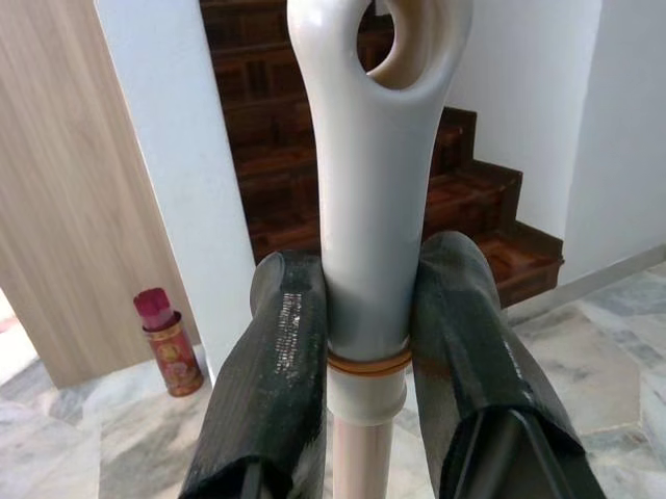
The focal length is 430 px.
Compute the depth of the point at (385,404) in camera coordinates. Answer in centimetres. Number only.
10.3
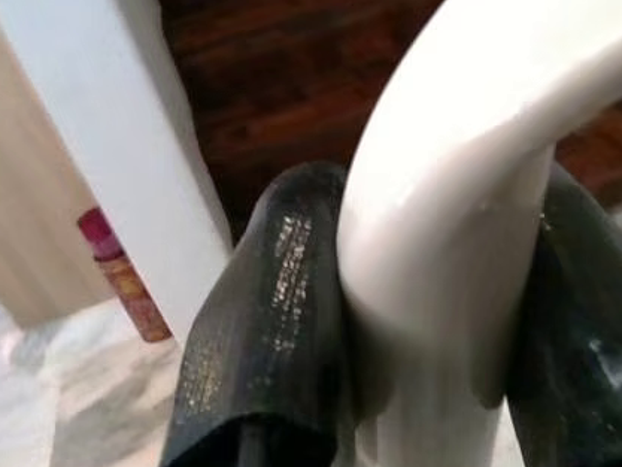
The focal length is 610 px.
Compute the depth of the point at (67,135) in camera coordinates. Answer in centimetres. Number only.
86.2
